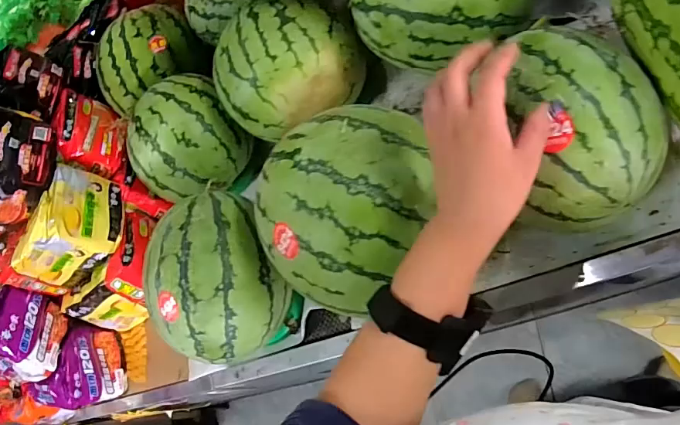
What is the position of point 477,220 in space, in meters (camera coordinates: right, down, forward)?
(0.091, 0.005, 0.306)

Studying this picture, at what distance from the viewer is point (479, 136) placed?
30.1 centimetres

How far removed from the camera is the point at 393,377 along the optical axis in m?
0.31

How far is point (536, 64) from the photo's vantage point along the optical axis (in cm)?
34.2

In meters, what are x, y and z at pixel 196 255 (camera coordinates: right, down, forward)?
(-0.157, 0.042, 0.503)

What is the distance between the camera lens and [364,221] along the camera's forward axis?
0.39 meters

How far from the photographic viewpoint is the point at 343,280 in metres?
0.41

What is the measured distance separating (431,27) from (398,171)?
178 mm

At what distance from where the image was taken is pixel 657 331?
273mm

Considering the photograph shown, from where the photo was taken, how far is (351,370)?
317mm

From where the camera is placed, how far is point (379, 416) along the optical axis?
0.31m

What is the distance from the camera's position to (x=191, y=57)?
743mm

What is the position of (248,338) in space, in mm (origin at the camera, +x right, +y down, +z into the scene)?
(-109, 142, 531)
